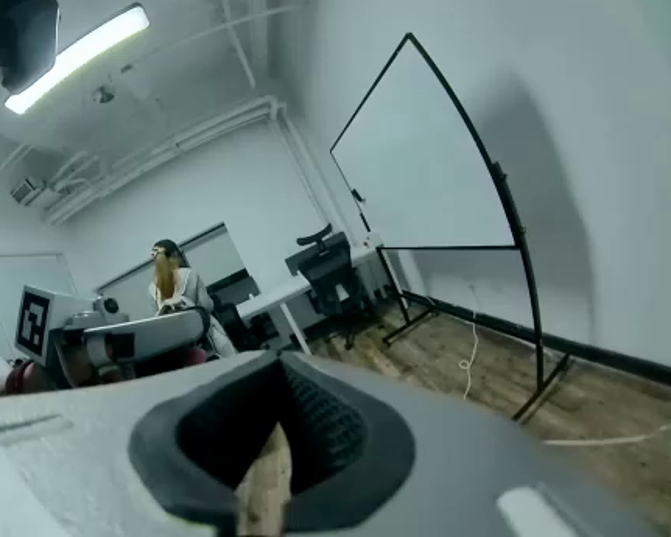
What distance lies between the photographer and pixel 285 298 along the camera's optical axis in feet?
7.65

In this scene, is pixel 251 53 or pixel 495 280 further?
pixel 251 53

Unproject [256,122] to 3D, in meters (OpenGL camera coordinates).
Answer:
(-1.029, 2.012, -2.706)

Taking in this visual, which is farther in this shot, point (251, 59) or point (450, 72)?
point (251, 59)

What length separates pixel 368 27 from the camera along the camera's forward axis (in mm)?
1147

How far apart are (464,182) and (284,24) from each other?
2742 mm

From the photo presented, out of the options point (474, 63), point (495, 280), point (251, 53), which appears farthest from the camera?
point (251, 53)

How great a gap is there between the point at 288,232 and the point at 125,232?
2323 mm

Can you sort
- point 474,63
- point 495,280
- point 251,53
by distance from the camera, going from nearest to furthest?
1. point 474,63
2. point 495,280
3. point 251,53

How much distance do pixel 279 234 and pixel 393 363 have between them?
1975 millimetres

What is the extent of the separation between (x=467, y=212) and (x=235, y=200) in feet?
8.65

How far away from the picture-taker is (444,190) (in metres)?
1.05

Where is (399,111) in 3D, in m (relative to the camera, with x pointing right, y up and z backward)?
(0.335, 0.729, -0.981)

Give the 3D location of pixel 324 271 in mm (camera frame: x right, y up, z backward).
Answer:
(-102, -32, -2288)

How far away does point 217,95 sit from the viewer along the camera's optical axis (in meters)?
2.54

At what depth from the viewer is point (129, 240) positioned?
2.42 meters

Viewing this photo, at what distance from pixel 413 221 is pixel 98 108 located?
3.63 metres

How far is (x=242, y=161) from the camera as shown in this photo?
2.71m

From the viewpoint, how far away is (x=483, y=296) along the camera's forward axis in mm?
1700

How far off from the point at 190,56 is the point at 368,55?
217.8 centimetres

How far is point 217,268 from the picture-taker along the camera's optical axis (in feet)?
9.26

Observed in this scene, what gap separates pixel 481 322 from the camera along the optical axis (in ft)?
5.82

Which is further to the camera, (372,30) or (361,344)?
(361,344)
